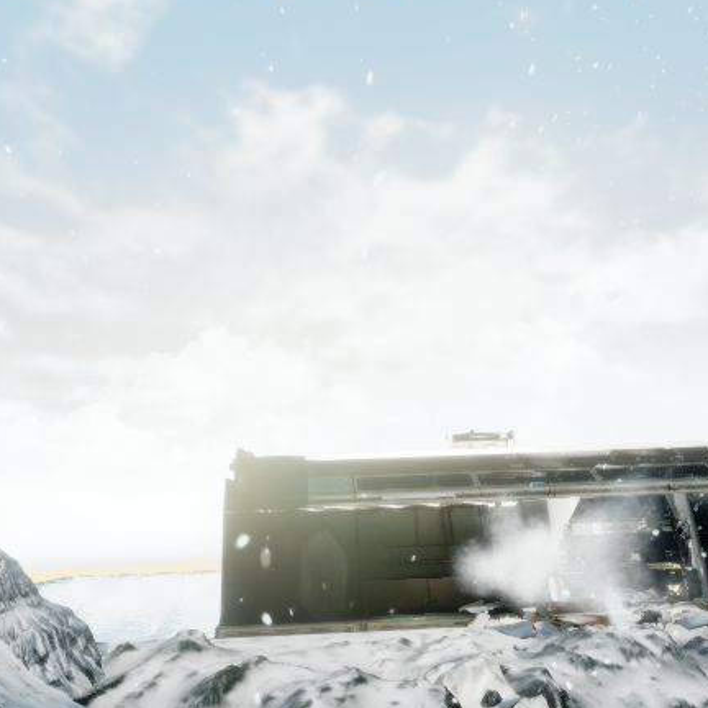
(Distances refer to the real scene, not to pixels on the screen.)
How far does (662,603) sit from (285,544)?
9.70 meters

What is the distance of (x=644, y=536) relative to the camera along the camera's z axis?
74.9 feet

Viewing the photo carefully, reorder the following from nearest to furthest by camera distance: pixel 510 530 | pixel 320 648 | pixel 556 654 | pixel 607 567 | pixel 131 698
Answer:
pixel 131 698
pixel 556 654
pixel 320 648
pixel 510 530
pixel 607 567

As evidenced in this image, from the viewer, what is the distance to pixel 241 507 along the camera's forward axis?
14508 millimetres

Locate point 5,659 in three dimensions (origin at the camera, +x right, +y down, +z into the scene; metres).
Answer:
(-5.56, 4.93, 8.18)

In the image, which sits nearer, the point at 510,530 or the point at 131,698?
the point at 131,698

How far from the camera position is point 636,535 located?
74.5 ft

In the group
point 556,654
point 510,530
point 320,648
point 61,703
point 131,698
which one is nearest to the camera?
point 61,703

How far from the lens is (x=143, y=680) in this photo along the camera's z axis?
918 centimetres

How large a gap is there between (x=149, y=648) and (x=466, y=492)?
8.94m

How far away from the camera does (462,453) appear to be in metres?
18.1

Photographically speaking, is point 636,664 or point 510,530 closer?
point 636,664

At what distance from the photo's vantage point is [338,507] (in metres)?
14.3

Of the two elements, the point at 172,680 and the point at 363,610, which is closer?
the point at 172,680

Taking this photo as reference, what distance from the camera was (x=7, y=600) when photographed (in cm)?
896

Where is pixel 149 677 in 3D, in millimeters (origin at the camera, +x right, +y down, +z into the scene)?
(-3663, 5846, 9274)

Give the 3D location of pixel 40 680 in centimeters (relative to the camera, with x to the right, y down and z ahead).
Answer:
(-508, 533, 831)

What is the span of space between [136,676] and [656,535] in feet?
71.3

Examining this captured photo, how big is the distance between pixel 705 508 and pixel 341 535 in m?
10.2

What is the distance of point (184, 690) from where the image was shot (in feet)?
29.4

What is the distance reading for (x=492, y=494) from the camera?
49.6ft

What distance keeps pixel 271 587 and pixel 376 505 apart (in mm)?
3473

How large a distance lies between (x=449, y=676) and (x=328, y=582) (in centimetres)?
527
